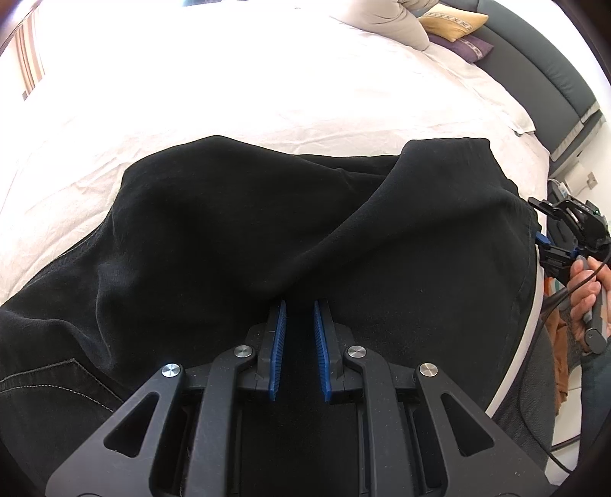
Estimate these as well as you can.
What distance separates the white bedsheet located at 229,88 from the black pants located at 267,237? Tell me briefly. -> approx 19.9 centimeters
closer one? the white bedsheet located at 229,88 / the black pants located at 267,237
Tell me briefly. -> That would be the black pants.
Could you check if point 375,296 is closer to the camera than 9 centimeters? -> No
What depth would a depth sensor at the camera report for point 341,230? Tell me briefly. -> Close to 14.1 centimeters.
Given point 143,187 and point 262,234, return the one farther from the camera. Tell me briefly. -> Point 262,234 is the more distant one.
Which is nearer to us in this shot, point 345,338 or point 132,418? Tell me briefly. -> It's point 132,418.
Distance of point 276,188 from the lens? Tell me briefly. -> About 14.3 centimeters.
